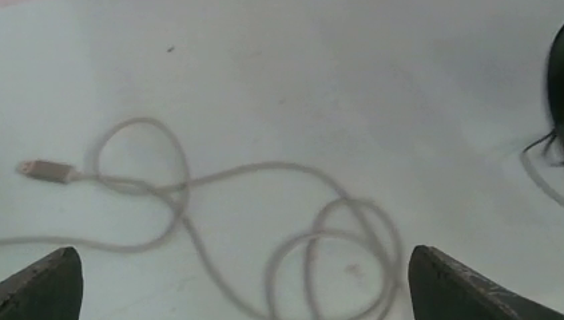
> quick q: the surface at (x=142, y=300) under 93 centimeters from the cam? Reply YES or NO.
YES
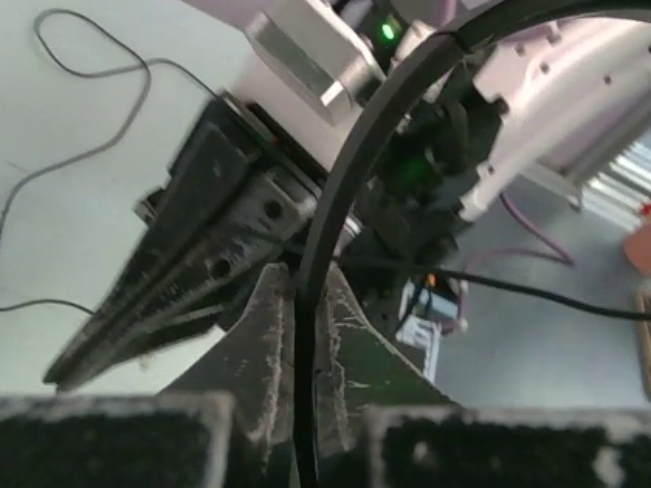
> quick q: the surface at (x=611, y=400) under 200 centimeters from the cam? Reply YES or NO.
YES
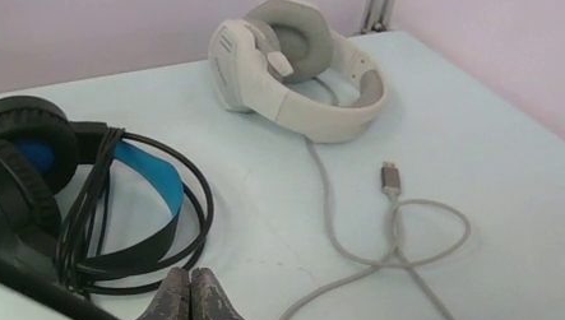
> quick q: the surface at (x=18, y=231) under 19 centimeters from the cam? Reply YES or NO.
NO
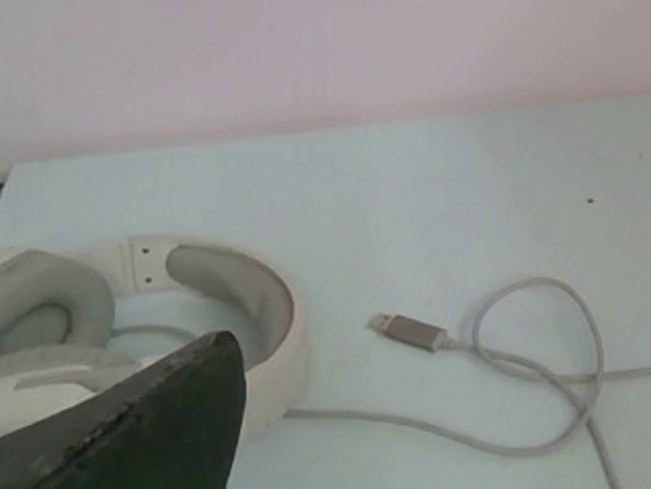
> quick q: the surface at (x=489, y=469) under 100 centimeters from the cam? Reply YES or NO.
YES
